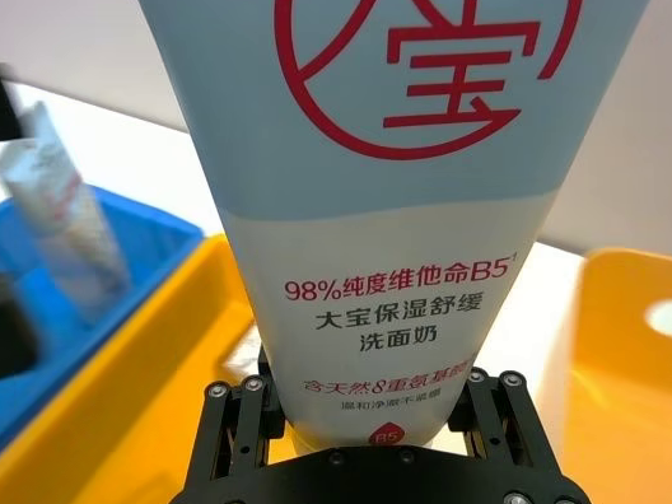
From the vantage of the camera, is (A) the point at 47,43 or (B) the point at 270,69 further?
(A) the point at 47,43

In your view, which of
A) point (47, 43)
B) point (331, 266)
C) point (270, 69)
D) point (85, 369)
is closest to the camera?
point (270, 69)

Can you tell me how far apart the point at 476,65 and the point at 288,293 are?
0.169 feet

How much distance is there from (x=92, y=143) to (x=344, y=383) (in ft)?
1.958

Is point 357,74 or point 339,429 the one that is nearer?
point 357,74

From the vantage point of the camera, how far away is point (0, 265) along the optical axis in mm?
420

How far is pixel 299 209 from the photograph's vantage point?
80 mm

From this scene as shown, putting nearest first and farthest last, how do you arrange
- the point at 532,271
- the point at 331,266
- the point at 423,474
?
the point at 331,266, the point at 423,474, the point at 532,271

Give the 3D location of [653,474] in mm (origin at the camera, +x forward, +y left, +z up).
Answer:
(319, -209, -146)

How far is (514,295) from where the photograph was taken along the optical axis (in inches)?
16.97

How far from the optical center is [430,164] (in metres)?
0.076

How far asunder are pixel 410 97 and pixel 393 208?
0.063 feet

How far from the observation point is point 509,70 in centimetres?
6.7

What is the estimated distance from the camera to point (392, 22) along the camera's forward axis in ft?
0.200

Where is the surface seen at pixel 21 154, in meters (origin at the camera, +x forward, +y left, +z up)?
(0.288, 0.181, 0.056)

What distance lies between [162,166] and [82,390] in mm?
342

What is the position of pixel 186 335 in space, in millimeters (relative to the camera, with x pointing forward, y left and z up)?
(373, 112, -62)

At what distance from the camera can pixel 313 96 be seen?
6.6 centimetres

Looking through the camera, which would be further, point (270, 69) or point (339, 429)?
point (339, 429)

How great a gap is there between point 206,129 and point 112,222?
39.3 centimetres

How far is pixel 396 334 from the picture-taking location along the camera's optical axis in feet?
0.343

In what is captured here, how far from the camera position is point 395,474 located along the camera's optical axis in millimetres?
113

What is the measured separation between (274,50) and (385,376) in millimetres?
78
